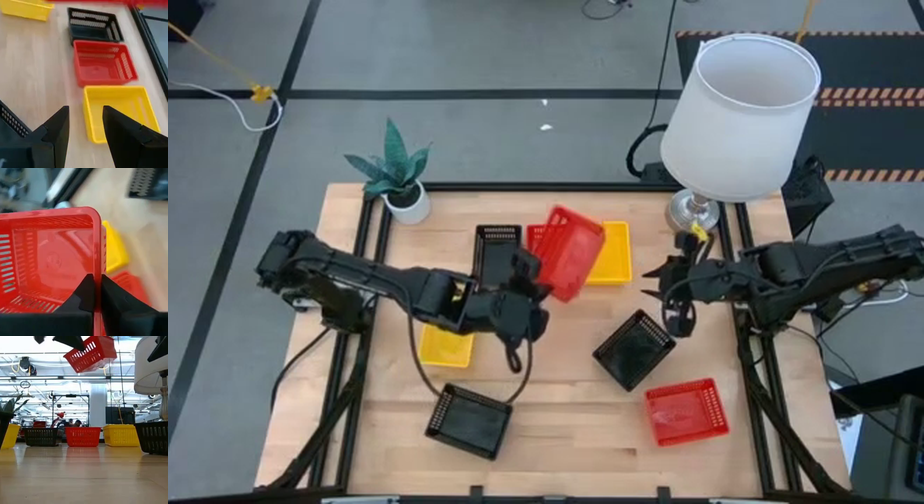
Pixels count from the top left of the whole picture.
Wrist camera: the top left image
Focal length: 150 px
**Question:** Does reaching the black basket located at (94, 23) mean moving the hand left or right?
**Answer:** right

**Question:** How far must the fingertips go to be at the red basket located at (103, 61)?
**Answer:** 34.4 centimeters

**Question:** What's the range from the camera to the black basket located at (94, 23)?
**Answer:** 47.5 centimeters

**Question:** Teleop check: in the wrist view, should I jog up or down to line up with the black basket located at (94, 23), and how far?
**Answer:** up by 7.0 centimeters

